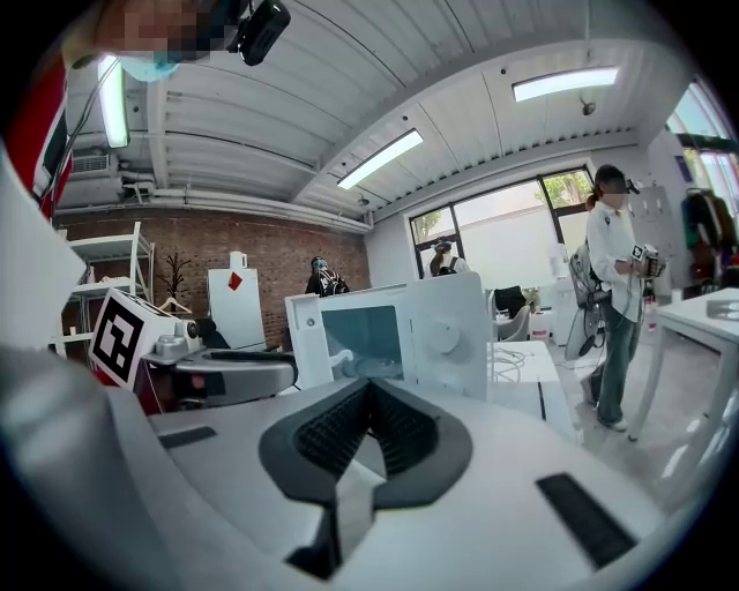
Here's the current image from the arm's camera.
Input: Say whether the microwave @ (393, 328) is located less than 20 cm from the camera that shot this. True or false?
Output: False
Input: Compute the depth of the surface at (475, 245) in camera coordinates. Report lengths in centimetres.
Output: 268.0 cm
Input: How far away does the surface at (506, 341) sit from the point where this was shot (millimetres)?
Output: 915 mm
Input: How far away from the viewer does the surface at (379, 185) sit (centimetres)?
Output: 264.1 cm
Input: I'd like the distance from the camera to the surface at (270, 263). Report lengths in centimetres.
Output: 236.1 cm
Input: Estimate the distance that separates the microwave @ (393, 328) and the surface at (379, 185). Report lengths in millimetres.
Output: 3000 mm
